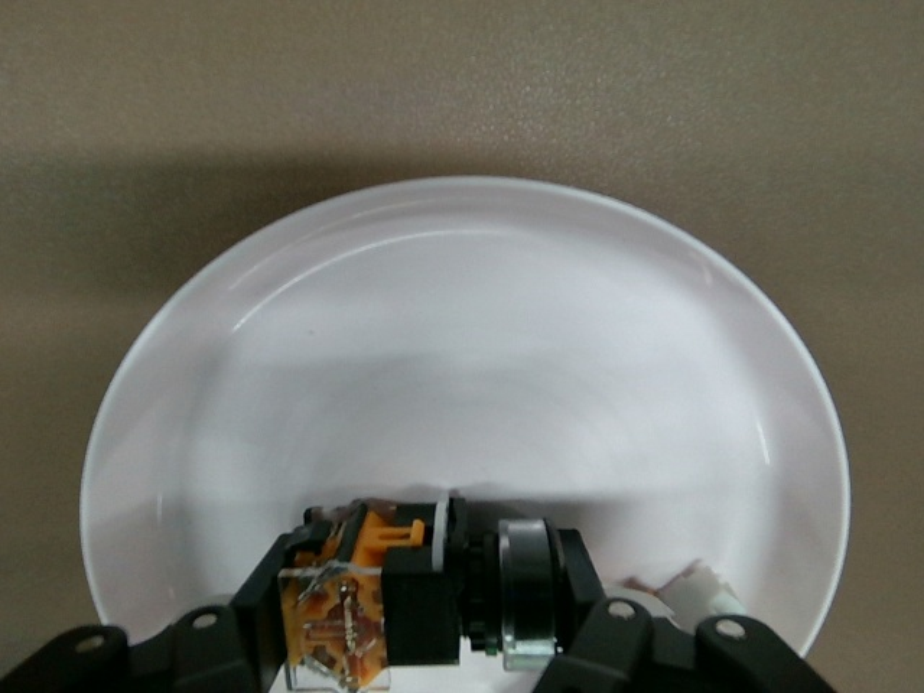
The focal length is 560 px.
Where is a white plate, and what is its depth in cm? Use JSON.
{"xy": [462, 289], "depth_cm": 13.2}
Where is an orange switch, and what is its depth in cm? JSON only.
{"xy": [374, 539], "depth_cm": 13.1}
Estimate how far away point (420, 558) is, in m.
0.125
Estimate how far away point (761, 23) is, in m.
0.121
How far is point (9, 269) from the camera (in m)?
0.132
